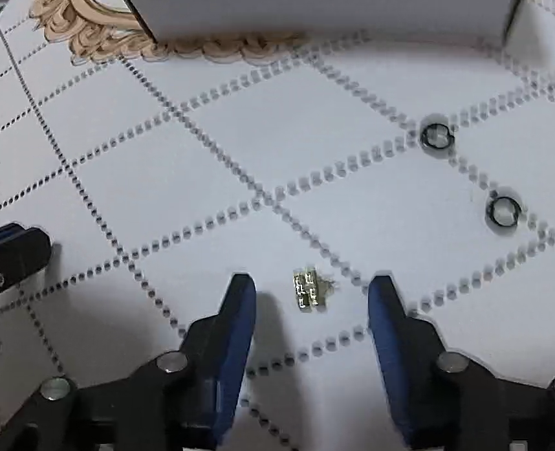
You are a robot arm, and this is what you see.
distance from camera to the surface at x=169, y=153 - 16.5 centimetres.
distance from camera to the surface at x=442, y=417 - 6.3 centimetres.
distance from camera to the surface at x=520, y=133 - 13.3 centimetres.
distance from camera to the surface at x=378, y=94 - 15.2 centimetres.
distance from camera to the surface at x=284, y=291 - 13.7 centimetres.
